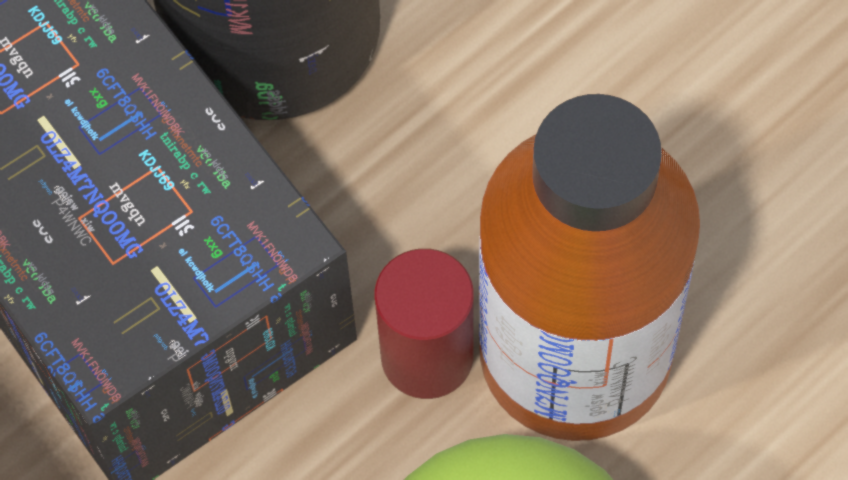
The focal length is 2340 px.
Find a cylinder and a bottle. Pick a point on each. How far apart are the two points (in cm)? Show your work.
Cylinder: pixel (425, 322), depth ≈ 61.9 cm
Bottle: pixel (584, 270), depth ≈ 56.3 cm
Offset in the image plane ≈ 4.1 cm
Depth offset = 61.9 - 56.3 = 5.6 cm
Distance = sqrt(offset in the image plane^2 + depth offset^2) = sqrt(4.1^2 + 5.6^2) = 6.9 cm
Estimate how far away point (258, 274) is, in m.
0.61
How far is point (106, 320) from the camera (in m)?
0.60
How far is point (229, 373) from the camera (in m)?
0.62
